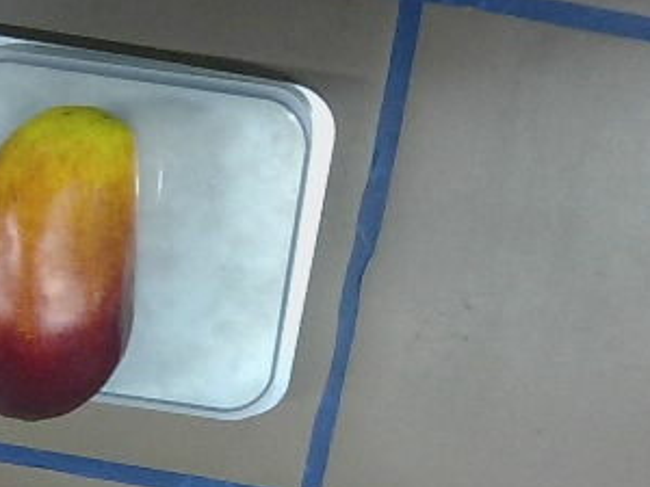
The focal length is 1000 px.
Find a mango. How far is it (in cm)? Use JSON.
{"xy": [46, 282], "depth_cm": 36.5}
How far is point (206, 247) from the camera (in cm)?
41.5
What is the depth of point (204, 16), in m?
0.427
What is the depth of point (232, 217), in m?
0.412
